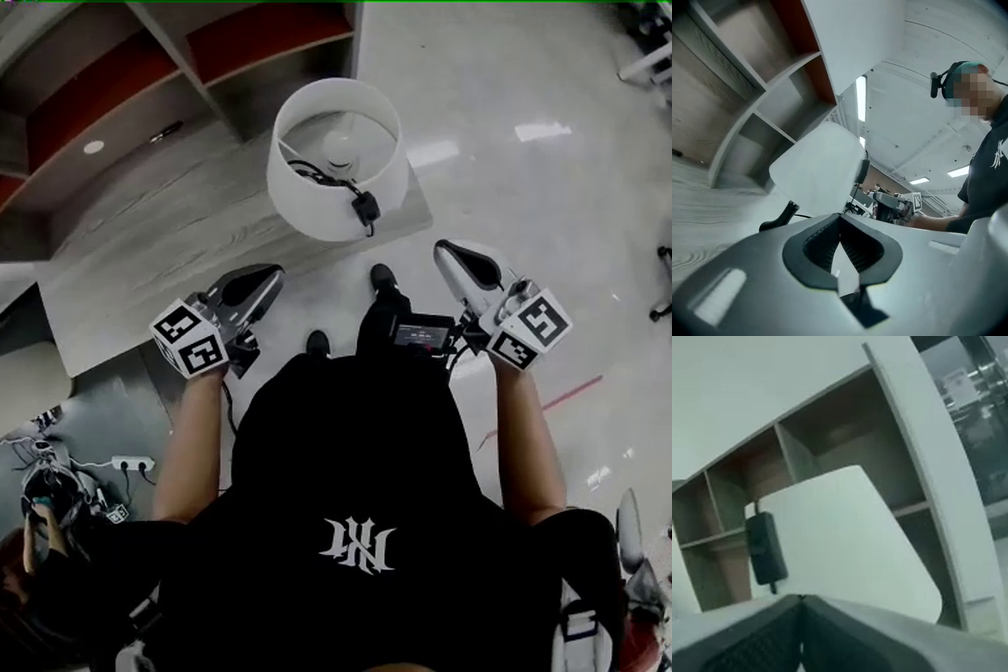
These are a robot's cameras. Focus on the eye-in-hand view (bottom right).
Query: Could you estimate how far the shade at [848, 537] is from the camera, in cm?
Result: It's about 21.0cm away.
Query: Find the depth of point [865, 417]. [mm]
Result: Maybe 559mm.
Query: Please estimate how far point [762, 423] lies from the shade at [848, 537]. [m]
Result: The distance is about 0.618m.
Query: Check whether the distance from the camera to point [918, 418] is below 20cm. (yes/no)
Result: No.
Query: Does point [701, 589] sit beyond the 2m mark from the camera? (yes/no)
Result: No.
